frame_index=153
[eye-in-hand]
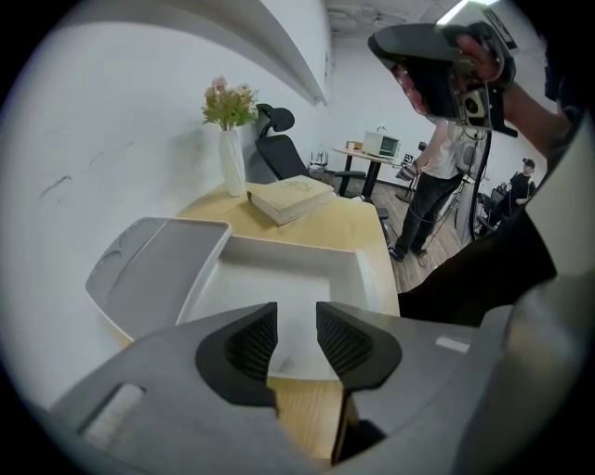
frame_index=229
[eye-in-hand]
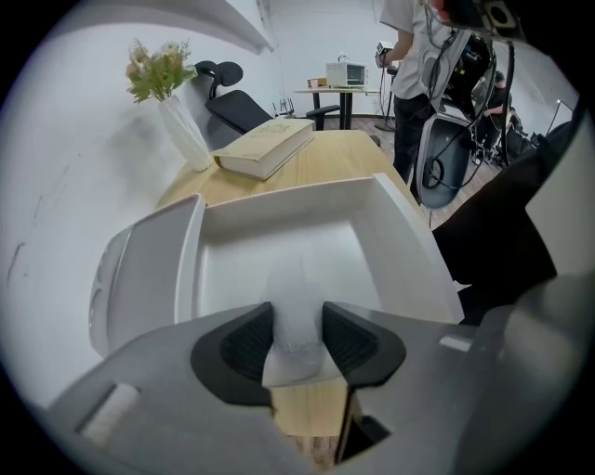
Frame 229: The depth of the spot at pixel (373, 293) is 136 mm.
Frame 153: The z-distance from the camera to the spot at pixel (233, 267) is 236 mm.
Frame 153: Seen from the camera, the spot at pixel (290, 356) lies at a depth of 144 mm.
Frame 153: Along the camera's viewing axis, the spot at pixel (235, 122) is 317 mm out.
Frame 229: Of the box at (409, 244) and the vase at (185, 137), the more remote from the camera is the vase.
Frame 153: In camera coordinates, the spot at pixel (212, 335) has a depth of 57 mm.
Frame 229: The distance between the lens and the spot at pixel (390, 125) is 2115 mm.
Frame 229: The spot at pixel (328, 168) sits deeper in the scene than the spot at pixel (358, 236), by 101 mm.
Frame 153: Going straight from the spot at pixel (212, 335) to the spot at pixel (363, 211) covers 476 mm.
